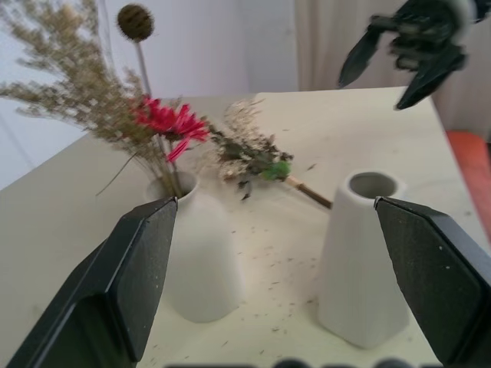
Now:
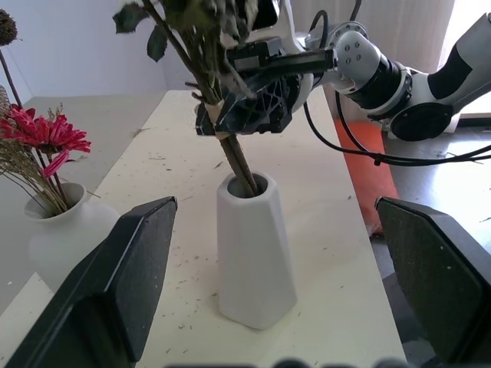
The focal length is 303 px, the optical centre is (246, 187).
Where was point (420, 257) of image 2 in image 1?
on the gripper
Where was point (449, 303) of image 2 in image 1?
on the gripper
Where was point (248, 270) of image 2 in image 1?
[361, 279]
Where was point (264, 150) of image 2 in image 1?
[362, 155]
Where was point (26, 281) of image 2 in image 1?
hidden
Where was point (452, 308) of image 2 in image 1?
on the gripper
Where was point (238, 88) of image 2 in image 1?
moved
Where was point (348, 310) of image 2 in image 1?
hidden
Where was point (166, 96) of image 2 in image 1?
[257, 97]
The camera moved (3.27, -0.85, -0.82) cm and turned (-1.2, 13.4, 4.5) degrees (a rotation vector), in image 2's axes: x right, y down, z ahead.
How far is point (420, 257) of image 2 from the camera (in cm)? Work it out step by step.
In image 1: it moves with the camera, so can't triangulate
Estimated depth ≈ 7.8 cm
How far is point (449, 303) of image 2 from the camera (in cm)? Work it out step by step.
In image 1: it moves with the camera, so can't triangulate
Estimated depth ≈ 6.8 cm
